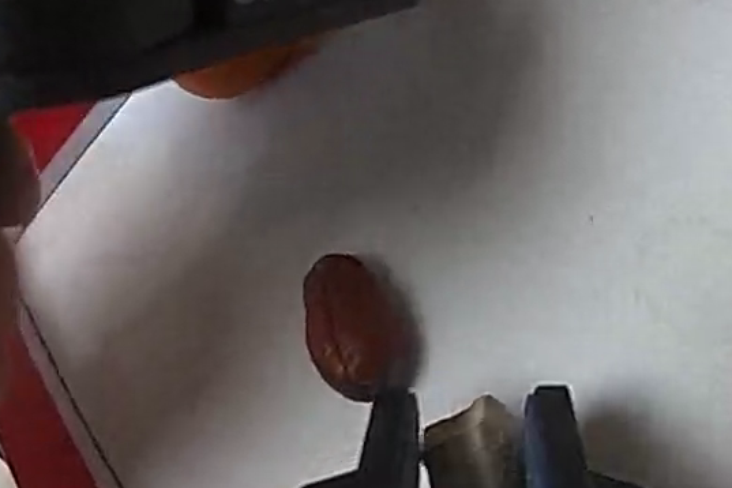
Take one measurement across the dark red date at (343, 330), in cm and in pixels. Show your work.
Actual size ≈ 2.0 cm
Edge pixels: (306, 343), (408, 308)
Apparent size = √((408 − 306)² + (343 − 308)²) = 108 px
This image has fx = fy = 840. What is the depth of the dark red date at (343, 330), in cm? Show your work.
Distance = focal length × actual size ÷ apparent size = 840 × 2.0 ÷ 108 = 15.6 cm
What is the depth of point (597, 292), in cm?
14.3
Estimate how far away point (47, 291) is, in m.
0.213
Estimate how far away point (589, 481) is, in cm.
9.2
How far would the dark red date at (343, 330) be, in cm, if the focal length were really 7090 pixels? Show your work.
Distance = focal length × actual size ÷ apparent size = 7090 × 2.0 ÷ 108 = 131.3 cm
